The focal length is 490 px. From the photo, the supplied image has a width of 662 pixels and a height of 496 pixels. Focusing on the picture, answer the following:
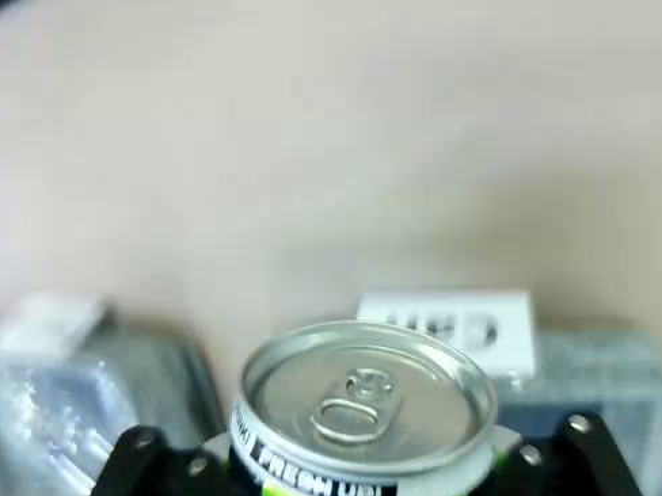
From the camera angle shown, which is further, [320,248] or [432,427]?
[320,248]

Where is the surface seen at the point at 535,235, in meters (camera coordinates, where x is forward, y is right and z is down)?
(0.300, 0.131, -0.010)

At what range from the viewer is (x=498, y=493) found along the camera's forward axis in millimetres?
87

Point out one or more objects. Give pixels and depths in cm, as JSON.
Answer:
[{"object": "basket", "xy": [617, 385], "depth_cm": 23.0}]

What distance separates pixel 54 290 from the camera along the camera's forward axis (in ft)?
1.400

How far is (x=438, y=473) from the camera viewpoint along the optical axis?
3.46 inches

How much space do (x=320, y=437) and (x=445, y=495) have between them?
0.092 ft

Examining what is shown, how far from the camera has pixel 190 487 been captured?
0.306 ft

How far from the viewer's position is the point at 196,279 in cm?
37.7

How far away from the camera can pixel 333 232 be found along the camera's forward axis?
1.109 feet

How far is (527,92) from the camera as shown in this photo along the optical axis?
0.929 feet

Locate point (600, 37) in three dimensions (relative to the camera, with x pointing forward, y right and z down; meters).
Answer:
(0.262, 0.168, -0.136)

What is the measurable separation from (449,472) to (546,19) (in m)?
0.285

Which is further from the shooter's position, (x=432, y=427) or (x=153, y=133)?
(x=153, y=133)

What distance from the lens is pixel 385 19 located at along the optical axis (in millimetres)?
298

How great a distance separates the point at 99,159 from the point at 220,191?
11.9 centimetres

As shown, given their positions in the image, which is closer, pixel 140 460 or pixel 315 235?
pixel 140 460

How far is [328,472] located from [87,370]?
0.982ft
